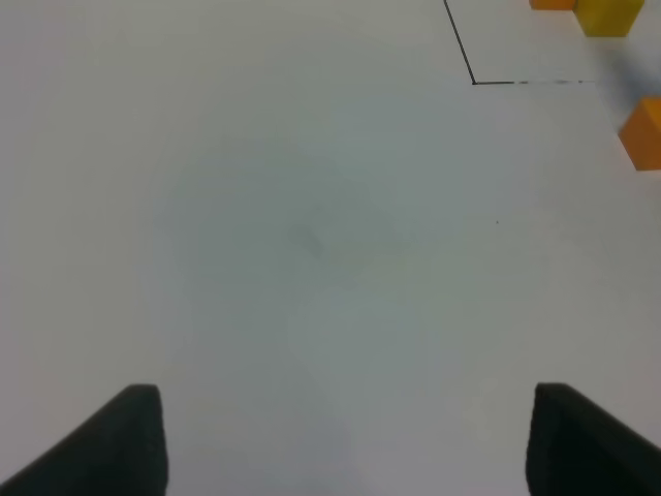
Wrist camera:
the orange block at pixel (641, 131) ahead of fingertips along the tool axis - 36.2 cm
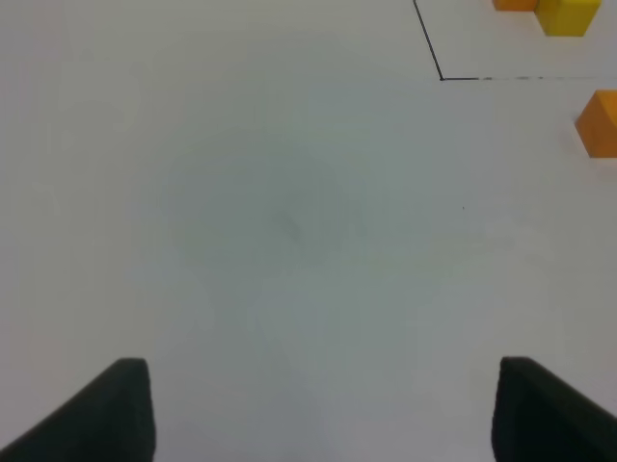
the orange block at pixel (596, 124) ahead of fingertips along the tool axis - 36.3 cm
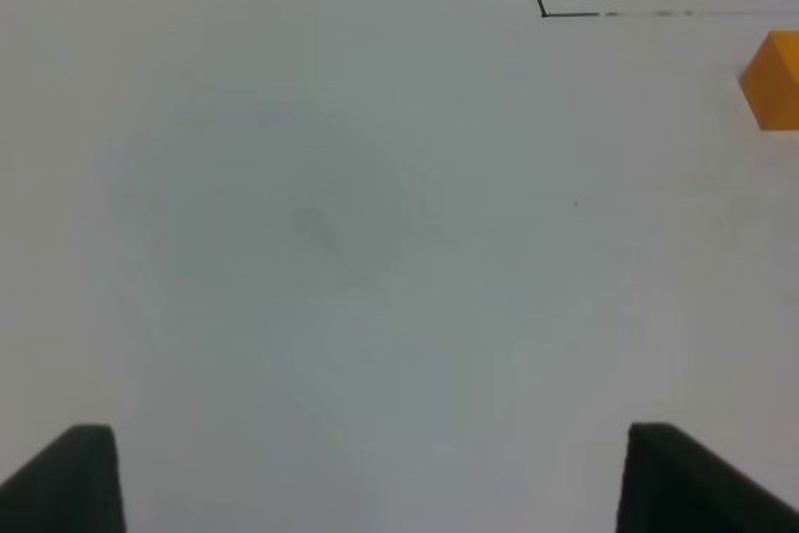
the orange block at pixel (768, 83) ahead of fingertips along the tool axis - 36.4 cm
